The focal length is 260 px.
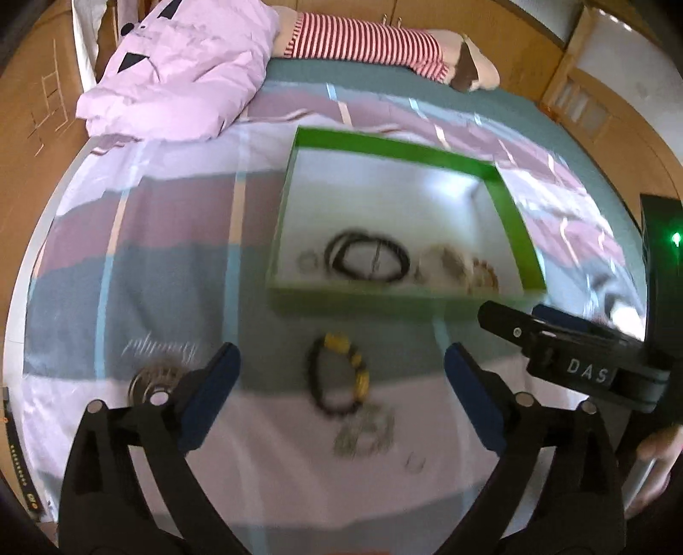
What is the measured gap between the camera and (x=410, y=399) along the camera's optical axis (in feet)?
0.709

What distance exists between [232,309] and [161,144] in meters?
0.343

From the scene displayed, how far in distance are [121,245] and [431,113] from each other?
638 millimetres

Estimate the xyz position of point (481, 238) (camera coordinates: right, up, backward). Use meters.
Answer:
(0.192, 0.046, -0.325)

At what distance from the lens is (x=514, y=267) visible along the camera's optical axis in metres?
0.269

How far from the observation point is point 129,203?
0.268 meters

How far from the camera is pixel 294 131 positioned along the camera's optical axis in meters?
0.384

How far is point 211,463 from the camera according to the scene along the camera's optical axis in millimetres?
160

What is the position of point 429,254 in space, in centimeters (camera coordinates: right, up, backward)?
(9.8, 1.9, -28.1)

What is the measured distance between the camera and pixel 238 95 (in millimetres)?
355

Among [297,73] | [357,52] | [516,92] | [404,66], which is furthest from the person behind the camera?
[516,92]

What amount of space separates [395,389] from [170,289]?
0.243 m

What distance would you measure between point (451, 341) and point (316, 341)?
0.456 feet

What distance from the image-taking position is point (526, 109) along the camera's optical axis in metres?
0.840

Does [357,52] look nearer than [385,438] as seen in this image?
No

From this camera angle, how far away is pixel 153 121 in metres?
0.276

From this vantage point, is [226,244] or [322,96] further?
[322,96]
